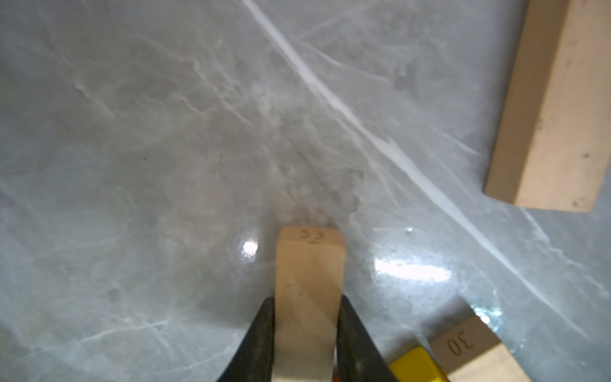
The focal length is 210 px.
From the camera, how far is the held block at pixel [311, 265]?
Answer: 7.9 cm
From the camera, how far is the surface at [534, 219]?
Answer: 8.5 cm
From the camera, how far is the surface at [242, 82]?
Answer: 8.0 cm
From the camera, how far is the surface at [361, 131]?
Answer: 8.1 cm
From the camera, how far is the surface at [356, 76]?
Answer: 7.8 cm
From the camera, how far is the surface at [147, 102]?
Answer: 8.3 cm
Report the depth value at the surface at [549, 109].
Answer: 6.4 cm
